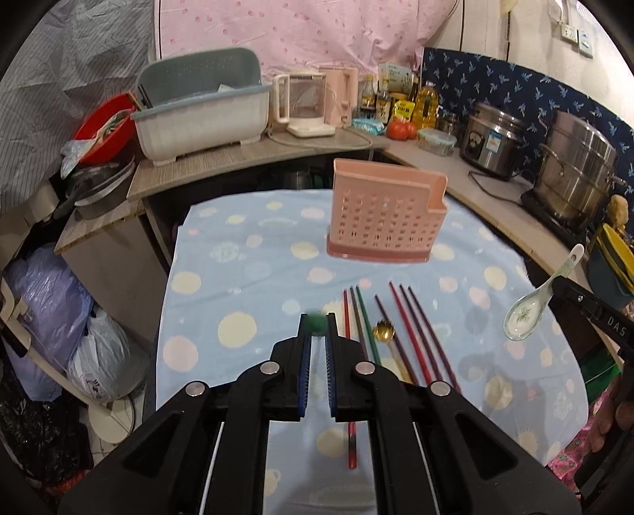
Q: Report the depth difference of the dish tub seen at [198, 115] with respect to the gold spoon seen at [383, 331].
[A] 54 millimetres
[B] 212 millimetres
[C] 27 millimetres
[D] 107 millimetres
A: B
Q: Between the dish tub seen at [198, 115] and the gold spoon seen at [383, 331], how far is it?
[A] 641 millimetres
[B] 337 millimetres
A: A
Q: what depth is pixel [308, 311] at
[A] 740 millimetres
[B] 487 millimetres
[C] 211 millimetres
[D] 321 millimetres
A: D
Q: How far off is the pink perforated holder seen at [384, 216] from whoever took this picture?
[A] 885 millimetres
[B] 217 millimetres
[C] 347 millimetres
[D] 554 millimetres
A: C
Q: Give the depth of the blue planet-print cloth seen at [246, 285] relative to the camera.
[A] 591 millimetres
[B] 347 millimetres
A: B
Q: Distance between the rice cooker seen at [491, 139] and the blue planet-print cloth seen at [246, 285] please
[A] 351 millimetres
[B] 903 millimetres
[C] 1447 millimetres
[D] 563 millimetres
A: B
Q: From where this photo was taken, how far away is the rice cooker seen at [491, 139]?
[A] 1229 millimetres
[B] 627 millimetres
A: B
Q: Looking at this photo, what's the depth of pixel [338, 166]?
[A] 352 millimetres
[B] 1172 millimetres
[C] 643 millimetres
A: A
